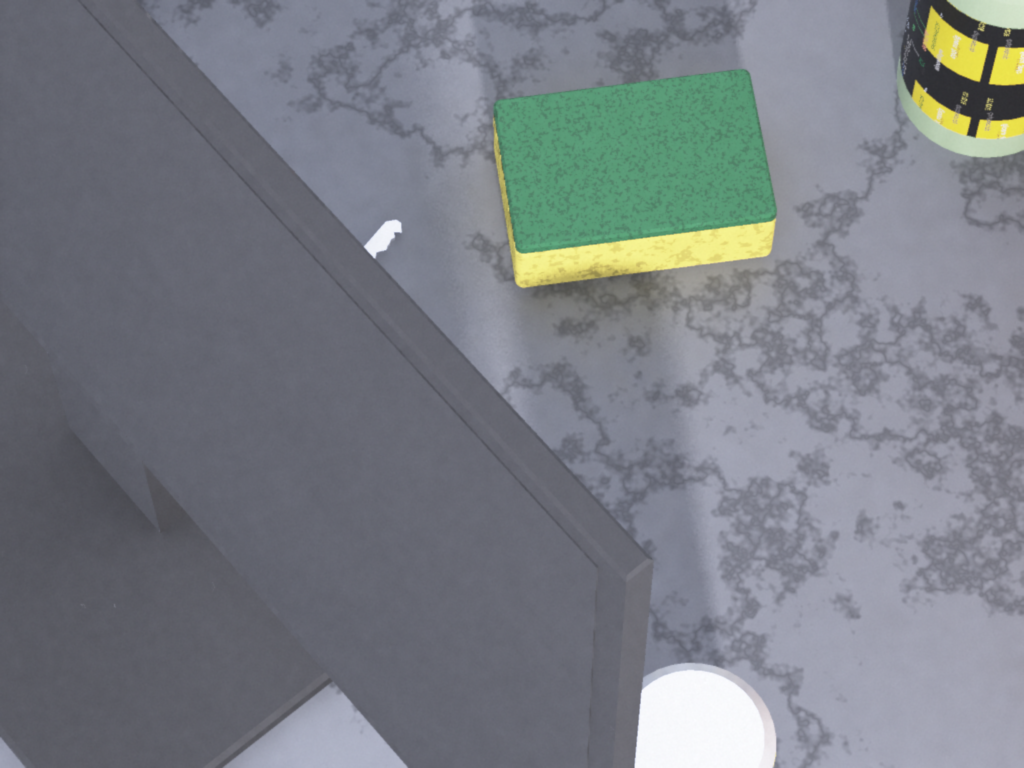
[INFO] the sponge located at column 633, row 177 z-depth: 1.3 metres
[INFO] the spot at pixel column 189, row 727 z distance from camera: 1.2 metres
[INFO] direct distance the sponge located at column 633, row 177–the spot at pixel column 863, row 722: 0.2 metres
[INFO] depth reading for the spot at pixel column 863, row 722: 1.2 metres
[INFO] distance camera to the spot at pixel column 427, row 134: 1.3 metres
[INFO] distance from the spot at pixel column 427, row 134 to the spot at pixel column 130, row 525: 0.2 metres
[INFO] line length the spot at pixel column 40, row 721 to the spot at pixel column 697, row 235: 0.3 metres
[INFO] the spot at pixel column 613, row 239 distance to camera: 1.3 metres
